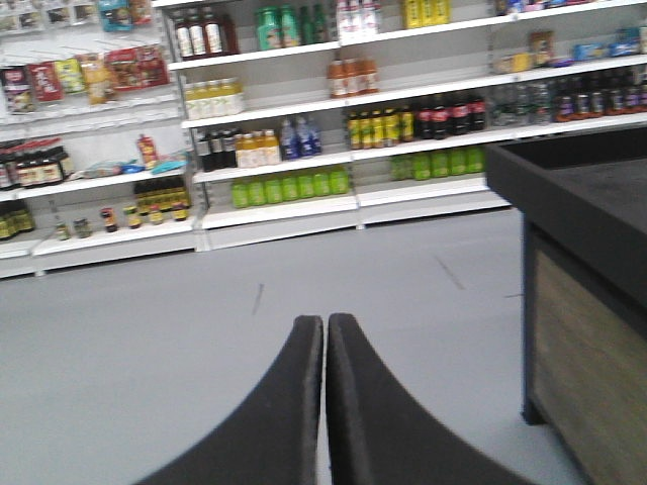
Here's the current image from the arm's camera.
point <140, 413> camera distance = 1.65 meters
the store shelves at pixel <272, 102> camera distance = 2.89 meters
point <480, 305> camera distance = 1.98 meters
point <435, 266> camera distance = 2.33 meters
